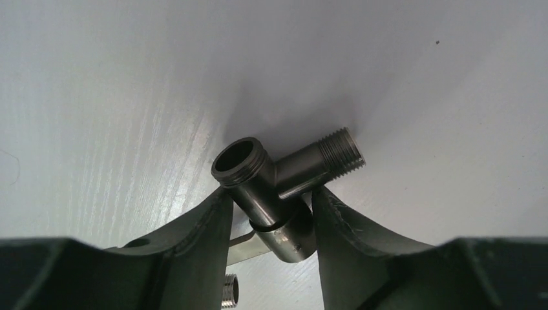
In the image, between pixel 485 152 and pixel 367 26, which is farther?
pixel 485 152

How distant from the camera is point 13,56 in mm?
107

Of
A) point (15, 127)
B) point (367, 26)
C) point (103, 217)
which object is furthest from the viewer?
point (103, 217)

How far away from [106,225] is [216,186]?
75 millimetres

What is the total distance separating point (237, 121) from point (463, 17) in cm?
9.8

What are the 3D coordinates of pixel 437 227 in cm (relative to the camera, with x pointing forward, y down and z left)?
(17.3, 4.5, -10.2)

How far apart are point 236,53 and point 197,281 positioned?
0.268 ft

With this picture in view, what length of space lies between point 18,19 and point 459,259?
5.78 inches

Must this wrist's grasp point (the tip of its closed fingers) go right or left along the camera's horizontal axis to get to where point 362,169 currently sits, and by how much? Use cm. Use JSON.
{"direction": "right", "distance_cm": 4.7}

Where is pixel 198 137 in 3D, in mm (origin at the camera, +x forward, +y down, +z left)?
(131, -9, 36)

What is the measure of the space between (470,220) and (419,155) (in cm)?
6.9

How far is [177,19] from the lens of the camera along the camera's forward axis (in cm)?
10.1

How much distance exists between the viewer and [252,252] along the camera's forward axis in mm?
160

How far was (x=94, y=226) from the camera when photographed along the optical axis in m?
0.165

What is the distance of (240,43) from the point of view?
4.19 inches

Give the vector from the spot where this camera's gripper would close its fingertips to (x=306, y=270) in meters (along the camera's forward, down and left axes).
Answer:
(0.048, 0.064, -0.024)

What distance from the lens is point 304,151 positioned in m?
0.129

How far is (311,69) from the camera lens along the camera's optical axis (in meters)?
0.113

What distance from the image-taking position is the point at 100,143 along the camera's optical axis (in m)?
0.131

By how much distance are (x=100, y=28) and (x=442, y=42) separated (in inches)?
5.15

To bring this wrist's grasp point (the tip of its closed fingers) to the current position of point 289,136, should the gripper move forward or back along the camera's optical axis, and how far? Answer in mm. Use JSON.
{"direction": "back", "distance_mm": 18}

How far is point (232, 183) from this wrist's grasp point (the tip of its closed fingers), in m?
0.036

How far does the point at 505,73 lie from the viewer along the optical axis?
0.116 metres

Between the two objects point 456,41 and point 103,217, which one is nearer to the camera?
point 456,41

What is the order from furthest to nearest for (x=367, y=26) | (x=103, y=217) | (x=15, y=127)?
1. (x=103, y=217)
2. (x=15, y=127)
3. (x=367, y=26)

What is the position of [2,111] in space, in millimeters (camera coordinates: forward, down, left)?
(120, -20, 119)

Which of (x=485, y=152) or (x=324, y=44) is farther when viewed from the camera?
(x=485, y=152)
